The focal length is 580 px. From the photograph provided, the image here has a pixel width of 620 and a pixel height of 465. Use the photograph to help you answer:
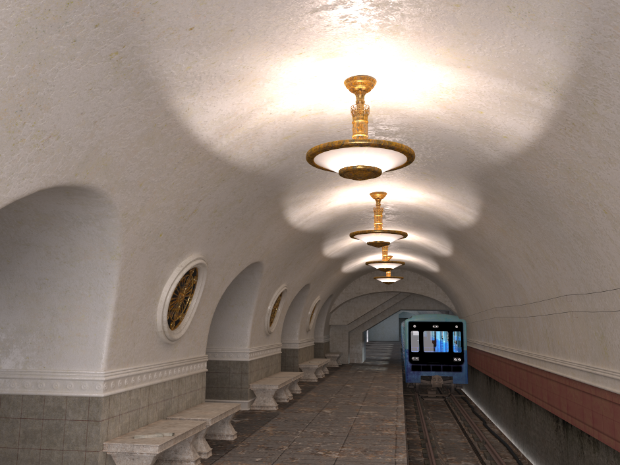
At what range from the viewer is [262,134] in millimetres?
6301

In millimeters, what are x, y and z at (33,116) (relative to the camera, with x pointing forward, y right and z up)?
(3853, -1810, 757)

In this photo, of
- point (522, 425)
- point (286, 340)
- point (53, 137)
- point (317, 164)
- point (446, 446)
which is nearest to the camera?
point (53, 137)

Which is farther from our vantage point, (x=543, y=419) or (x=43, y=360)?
(x=543, y=419)

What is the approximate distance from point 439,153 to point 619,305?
2719 millimetres

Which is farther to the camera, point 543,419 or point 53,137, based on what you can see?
point 543,419

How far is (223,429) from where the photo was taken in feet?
29.1

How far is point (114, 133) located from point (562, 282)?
6.36 m

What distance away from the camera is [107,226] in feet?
18.6

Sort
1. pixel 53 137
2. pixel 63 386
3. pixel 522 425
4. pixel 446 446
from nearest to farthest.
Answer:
pixel 53 137 → pixel 63 386 → pixel 522 425 → pixel 446 446

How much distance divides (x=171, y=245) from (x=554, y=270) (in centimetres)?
529

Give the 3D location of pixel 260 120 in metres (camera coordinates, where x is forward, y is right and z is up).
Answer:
(5.96, -0.50, 1.14)

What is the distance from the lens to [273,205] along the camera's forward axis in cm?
888

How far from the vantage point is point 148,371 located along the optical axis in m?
7.15

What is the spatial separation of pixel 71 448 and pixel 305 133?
165 inches

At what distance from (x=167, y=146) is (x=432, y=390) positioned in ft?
67.0

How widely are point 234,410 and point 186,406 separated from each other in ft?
2.45

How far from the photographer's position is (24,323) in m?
6.33

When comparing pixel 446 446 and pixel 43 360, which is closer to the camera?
pixel 43 360

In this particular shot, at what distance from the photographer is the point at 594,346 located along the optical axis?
7.49 metres

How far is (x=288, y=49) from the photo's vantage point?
187 inches

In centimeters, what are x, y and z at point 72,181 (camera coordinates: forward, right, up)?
(465, -188, 40)

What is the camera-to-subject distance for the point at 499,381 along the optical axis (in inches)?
590
